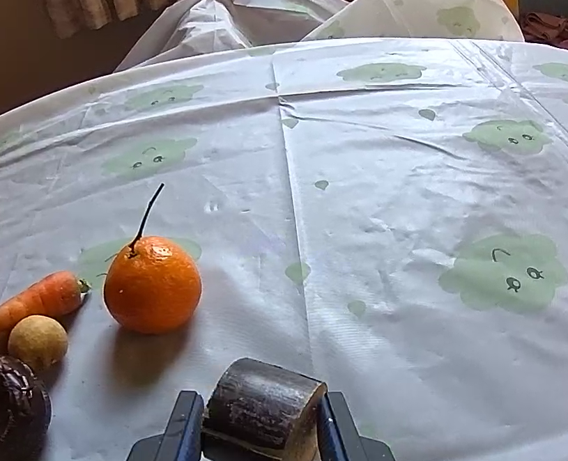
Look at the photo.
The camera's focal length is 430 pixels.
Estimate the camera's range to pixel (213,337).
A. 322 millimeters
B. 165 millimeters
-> B
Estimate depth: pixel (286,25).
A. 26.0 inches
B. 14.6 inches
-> A
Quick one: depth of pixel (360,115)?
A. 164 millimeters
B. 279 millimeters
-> B
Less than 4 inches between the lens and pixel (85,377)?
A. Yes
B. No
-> B
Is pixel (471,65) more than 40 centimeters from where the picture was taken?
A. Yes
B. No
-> B
